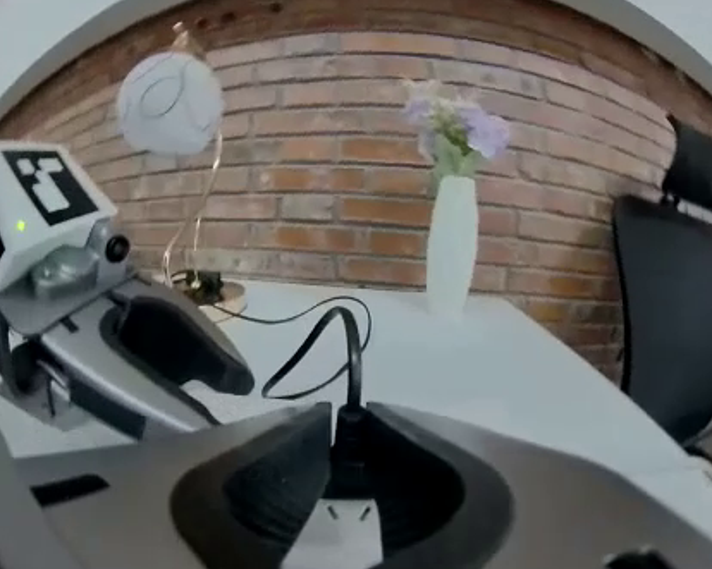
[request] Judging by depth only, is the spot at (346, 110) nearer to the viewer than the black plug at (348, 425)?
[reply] no
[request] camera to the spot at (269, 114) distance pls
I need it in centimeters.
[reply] 46.4 cm
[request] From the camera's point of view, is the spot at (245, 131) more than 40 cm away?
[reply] yes
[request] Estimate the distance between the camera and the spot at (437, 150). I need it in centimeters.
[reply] 34.0 cm
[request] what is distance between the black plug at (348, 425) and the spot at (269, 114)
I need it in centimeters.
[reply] 57.6 cm
